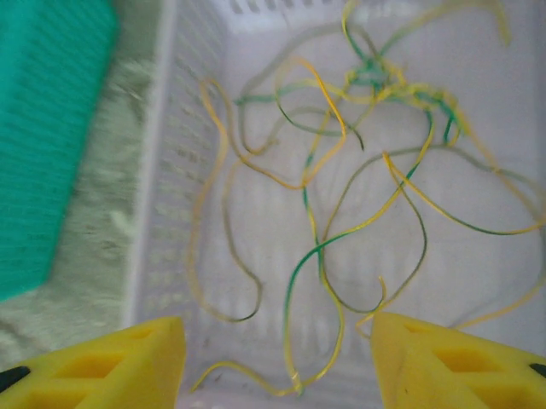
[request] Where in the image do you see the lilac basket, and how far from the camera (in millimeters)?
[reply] (171, 170), 221 mm
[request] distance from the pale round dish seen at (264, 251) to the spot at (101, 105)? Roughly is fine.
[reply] I can't spot any pale round dish.
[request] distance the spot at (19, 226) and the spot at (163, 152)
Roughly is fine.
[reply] approx 145 mm
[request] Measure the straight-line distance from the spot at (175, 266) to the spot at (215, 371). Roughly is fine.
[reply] 94 mm or so.
